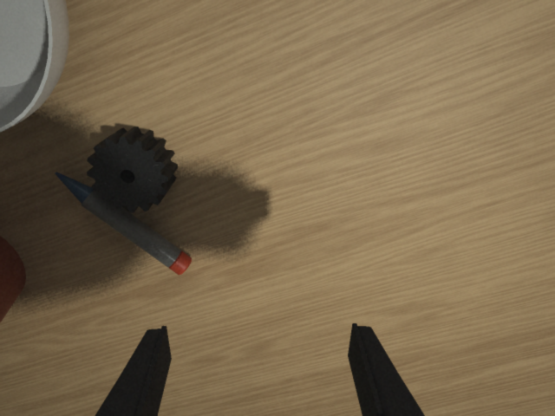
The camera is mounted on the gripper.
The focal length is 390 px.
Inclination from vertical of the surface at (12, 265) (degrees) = 8 degrees
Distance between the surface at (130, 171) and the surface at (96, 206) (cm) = 2.8 centimeters
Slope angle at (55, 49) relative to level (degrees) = 89 degrees
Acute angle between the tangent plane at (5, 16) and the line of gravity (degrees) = 90 degrees
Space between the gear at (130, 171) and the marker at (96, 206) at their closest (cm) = 0.6 centimeters
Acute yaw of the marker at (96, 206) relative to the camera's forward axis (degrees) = 51 degrees
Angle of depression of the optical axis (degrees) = 63 degrees
